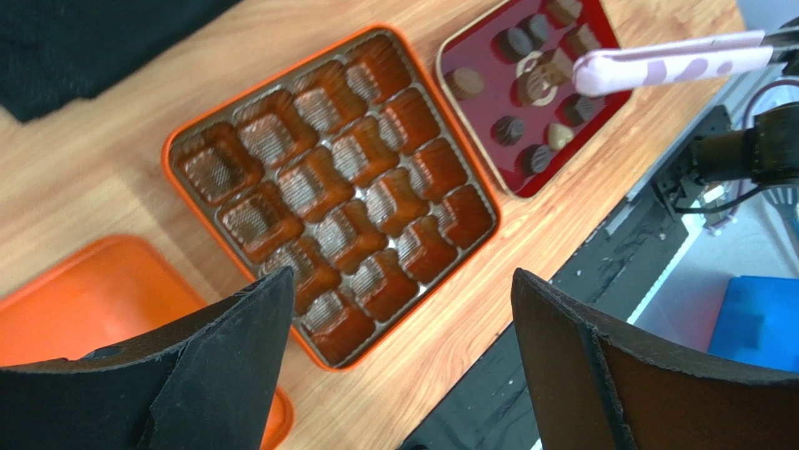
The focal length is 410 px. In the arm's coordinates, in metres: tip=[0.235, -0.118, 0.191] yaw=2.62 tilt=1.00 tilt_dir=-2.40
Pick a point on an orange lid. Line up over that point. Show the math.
Orange lid: pixel (94, 291)
Where the gripper would land: (309, 264)
Offset right in the image: about -0.131 m
Offset up in the image: about -0.017 m
Image right, in the arm's axes = (cos(yaw), sin(yaw)) = (cos(2.62), sin(2.62)) = (-0.867, 0.498)
Image up, in the arm's axes = (-sin(yaw), cos(yaw)) = (-0.498, -0.867)
Move = offset right * image right + offset up * image up = -0.131 * (-0.867, 0.498) + (-0.017) * (-0.498, -0.867) = (0.122, -0.050) m
Goal = tip + move = (0.235, -0.118) + (0.122, -0.050) = (0.357, -0.168) m
Length of the move = sqrt(0.122^2 + (-0.050)^2) = 0.132 m
Lined up already (within 0.02 m)? 0.132 >= 0.02, so no
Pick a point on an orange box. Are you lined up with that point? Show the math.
Orange box: pixel (169, 150)
Where the gripper would land: (309, 264)
Offset right in the image: about -0.088 m
Offset up in the image: about 0.065 m
Image right, in the arm's axes = (cos(yaw), sin(yaw)) = (cos(2.62), sin(2.62)) = (-0.867, 0.498)
Image up, in the arm's axes = (-sin(yaw), cos(yaw)) = (-0.498, -0.867)
Move = offset right * image right + offset up * image up = -0.088 * (-0.867, 0.498) + 0.065 * (-0.498, -0.867) = (0.044, -0.100) m
Goal = tip + move = (0.235, -0.118) + (0.044, -0.100) = (0.279, -0.218) m
Length of the move = sqrt(0.044^2 + (-0.100)^2) = 0.109 m
Lined up (within 0.02 m)? 0.109 >= 0.02, so no
